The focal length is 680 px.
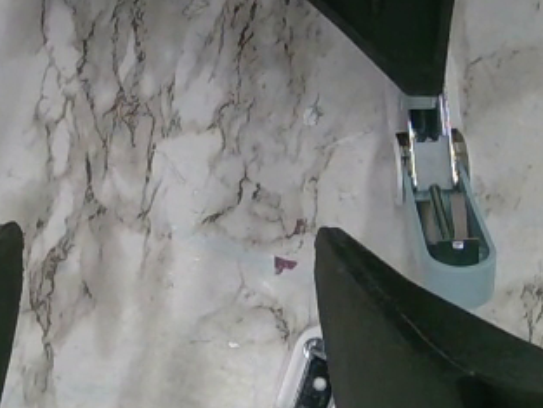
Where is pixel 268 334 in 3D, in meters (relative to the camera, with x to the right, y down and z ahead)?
(-0.002, 0.053, 0.285)

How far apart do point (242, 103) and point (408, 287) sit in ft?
0.61

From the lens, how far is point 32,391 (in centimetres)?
29.5

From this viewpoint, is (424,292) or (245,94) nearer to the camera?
(424,292)

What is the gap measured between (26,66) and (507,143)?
20.7 cm

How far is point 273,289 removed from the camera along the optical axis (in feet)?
0.93

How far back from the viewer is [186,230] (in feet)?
0.94

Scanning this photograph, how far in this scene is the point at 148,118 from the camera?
29.0 cm

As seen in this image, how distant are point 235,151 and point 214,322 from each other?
72 mm

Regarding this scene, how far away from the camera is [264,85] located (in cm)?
28.5

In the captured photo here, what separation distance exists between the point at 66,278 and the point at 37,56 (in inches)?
3.95

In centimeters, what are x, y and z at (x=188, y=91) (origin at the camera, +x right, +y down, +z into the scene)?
(-3.6, -4.8, 28.8)

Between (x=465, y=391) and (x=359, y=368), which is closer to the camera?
(x=465, y=391)

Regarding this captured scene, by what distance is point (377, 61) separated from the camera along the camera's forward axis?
0.759 feet

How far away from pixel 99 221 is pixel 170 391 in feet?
0.26

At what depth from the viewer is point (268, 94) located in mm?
285

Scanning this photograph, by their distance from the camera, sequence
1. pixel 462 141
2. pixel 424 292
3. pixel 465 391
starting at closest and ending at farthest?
pixel 465 391
pixel 424 292
pixel 462 141

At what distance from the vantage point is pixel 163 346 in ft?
0.95

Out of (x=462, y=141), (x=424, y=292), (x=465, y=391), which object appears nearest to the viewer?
(x=465, y=391)

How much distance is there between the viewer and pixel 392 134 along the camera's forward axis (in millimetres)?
275

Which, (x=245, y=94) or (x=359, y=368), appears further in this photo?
(x=245, y=94)

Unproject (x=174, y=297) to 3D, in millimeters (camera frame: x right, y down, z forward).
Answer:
(-41, 39, 289)

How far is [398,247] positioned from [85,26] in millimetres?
164
